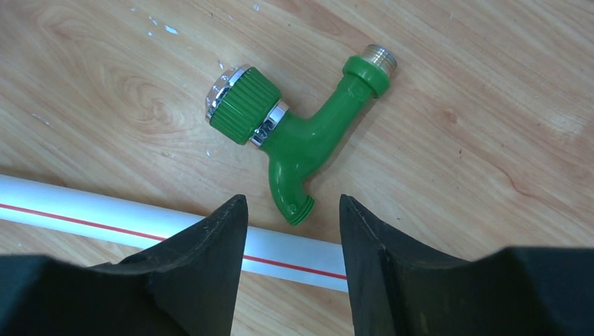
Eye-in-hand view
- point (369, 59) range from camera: 154 millimeters
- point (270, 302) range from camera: 190 millimeters
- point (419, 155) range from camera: 179 millimeters
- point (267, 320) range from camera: 191 millimeters
